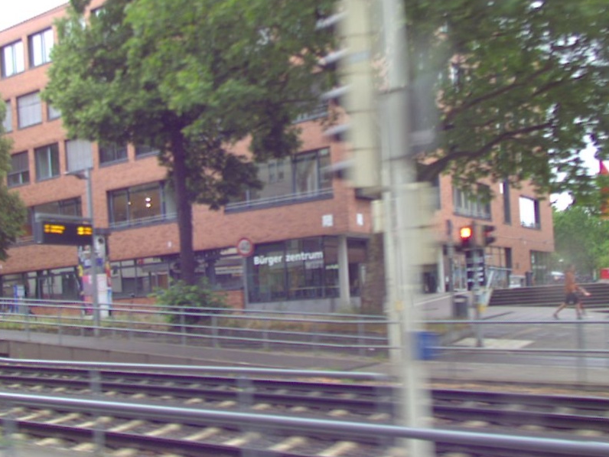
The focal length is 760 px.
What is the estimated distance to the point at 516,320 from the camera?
88.1 ft

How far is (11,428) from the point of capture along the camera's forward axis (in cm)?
952

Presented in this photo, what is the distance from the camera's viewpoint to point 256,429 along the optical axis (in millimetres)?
9346

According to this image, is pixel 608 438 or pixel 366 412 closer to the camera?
pixel 608 438

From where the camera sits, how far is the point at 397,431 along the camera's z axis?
916 cm

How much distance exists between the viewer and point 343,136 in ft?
18.5

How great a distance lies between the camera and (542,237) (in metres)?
59.5

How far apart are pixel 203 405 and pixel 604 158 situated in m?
16.1

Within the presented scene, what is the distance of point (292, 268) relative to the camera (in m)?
40.0

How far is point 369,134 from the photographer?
5575mm

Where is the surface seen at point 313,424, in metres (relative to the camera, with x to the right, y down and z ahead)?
(0.11, 2.45, 9.69)

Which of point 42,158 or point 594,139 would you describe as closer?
point 594,139

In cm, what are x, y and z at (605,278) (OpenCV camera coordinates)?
(1353, 227, 3581)

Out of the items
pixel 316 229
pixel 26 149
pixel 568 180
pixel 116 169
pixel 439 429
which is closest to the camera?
pixel 439 429

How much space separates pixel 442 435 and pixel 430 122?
15.1ft

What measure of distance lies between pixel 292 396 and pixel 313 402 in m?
1.76

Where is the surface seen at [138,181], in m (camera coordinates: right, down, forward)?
(-8.67, -2.39, 39.69)

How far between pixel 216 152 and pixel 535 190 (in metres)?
10.7

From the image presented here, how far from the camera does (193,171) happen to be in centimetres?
2641

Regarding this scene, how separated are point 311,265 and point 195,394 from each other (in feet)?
73.4

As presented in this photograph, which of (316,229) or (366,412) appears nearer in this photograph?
(366,412)

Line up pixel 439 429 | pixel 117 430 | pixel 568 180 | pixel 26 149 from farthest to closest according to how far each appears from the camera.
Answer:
1. pixel 26 149
2. pixel 568 180
3. pixel 117 430
4. pixel 439 429

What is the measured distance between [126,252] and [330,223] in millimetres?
12439
